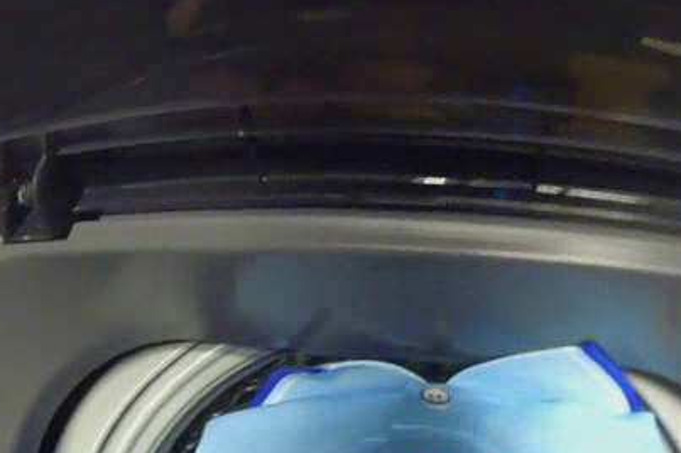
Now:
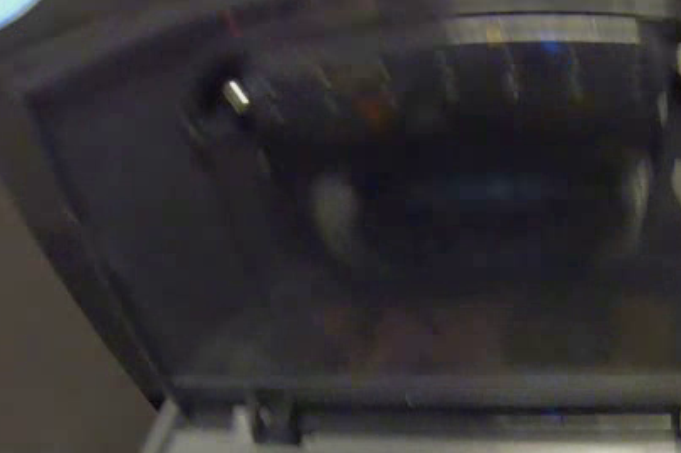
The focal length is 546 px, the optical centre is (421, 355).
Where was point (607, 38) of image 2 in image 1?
out of view
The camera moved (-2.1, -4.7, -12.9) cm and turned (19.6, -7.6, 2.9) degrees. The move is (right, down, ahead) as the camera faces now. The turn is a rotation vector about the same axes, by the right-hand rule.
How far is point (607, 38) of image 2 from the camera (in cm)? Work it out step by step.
Same point in image 1: out of view, so can't triangulate
Depth by eye: about 15.6 cm
